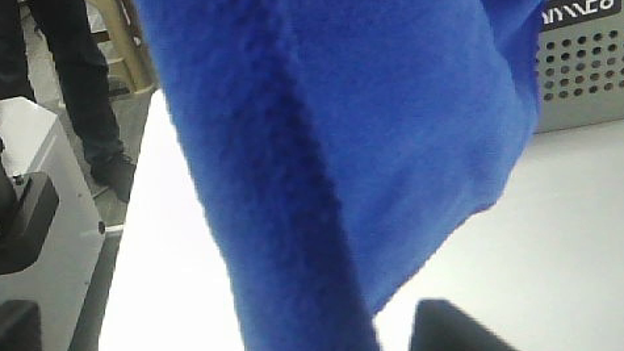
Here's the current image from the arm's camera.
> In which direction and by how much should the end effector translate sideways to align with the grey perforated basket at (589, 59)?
It's 0.251 m right.
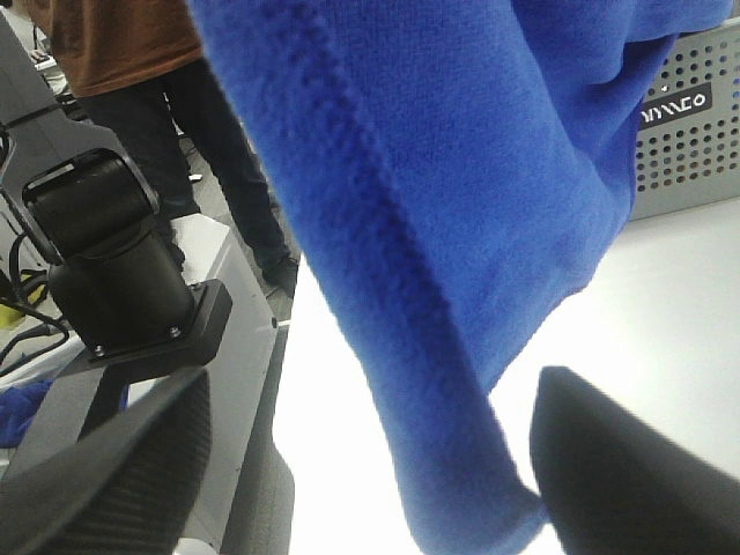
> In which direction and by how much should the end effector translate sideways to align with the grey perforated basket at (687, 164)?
It's 0.252 m right.
